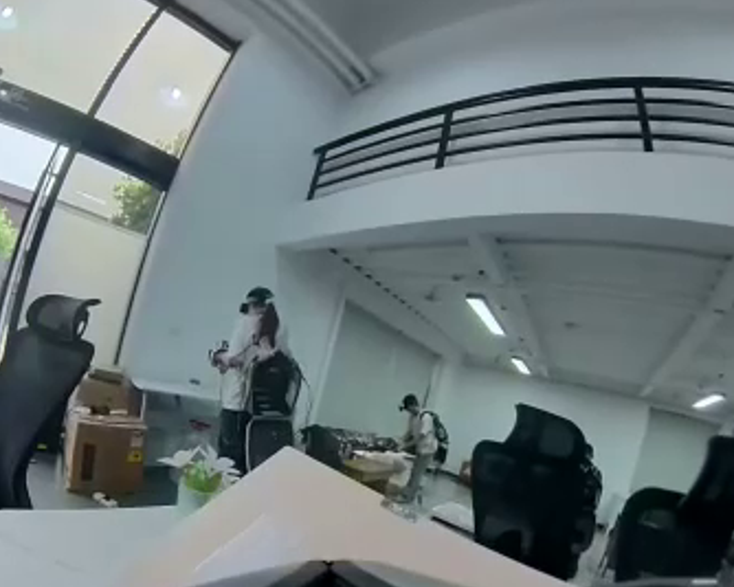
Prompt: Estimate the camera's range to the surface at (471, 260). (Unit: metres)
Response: 3.124 m

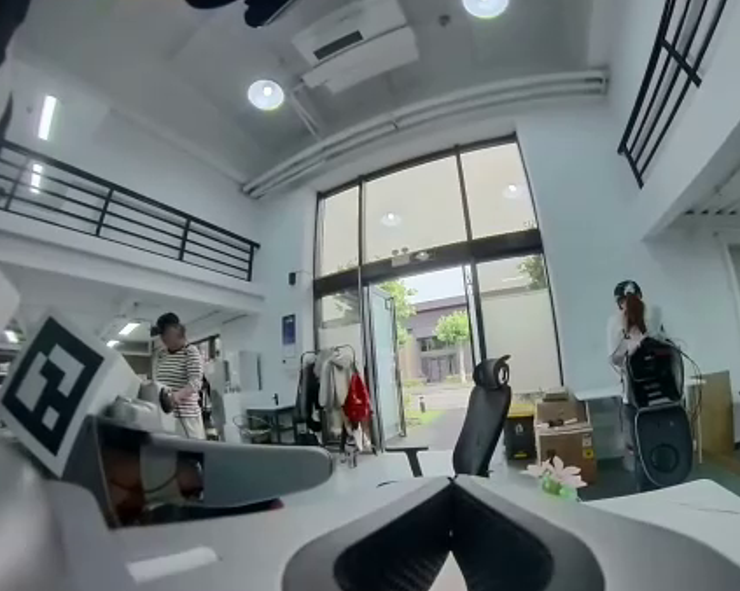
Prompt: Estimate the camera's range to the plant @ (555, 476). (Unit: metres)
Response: 0.292 m

